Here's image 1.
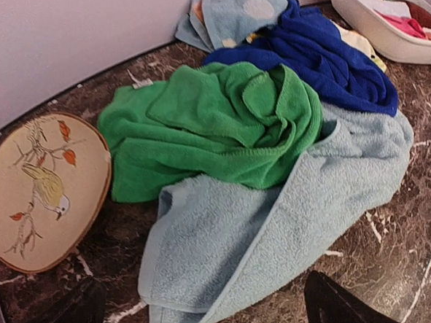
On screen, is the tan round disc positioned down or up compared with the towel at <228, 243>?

Up.

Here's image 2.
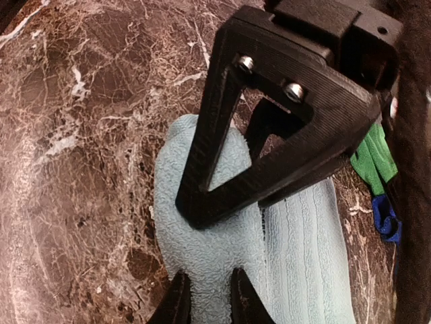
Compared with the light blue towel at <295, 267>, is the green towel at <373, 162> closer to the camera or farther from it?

Farther.

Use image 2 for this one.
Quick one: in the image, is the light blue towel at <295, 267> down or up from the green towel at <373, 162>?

Down.

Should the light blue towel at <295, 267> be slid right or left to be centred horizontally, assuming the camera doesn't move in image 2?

Left.

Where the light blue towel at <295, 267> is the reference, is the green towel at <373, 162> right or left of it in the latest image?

Right.

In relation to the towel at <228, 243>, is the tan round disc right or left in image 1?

Left.

